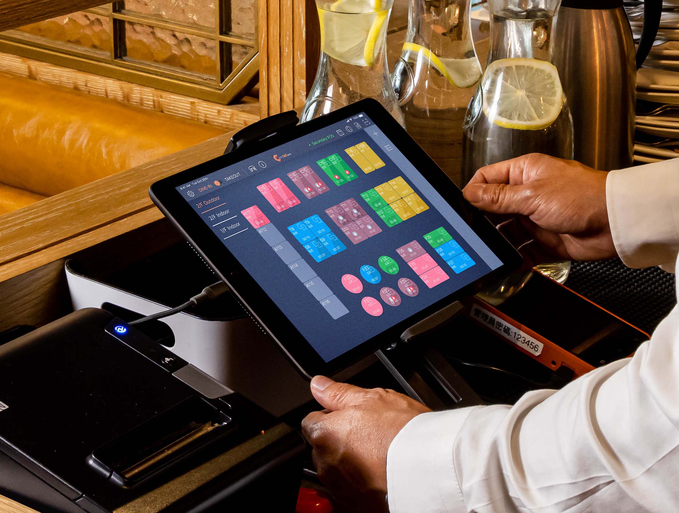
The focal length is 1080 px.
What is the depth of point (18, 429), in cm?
65.9
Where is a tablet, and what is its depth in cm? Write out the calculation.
Pixel: (335, 235)
Endpoints: (155, 203), (517, 265)
Apparent span = √((517 − 155)² + (265 − 203)²) = 367 px
Real span ≈ 27.2 cm
Depth = focal length × real span ÷ apparent span = 1080 × 27.2 ÷ 367 = 80.0 cm
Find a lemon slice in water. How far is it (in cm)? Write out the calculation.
Pixel: (522, 93)
Endpoints: (481, 86), (563, 101)
Apparent span = √((563 − 481)² + (101 − 86)²) = 83 px
Real span ≈ 7.3 cm
Depth = focal length × real span ÷ apparent span = 1080 × 7.3 ÷ 83 = 95.0 cm
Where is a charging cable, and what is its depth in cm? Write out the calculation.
Pixel: (191, 302)
Endpoints: (130, 325), (228, 286)
Apparent span = √((228 − 130)² + (325 − 286)²) = 105 px
Real span ≈ 7.6 cm
Depth = focal length × real span ÷ apparent span = 1080 × 7.6 ÷ 105 = 78.2 cm
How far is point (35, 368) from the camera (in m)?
0.700
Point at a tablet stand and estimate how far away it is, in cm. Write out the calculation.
Pixel: (403, 353)
Endpoints: (257, 123), (456, 406)
Apparent span = √((456 − 257)² + (406 − 123)²) = 346 px
Real span ≈ 26.1 cm
Depth = focal length × real span ÷ apparent span = 1080 × 26.1 ÷ 346 = 81.5 cm
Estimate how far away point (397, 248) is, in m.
0.816
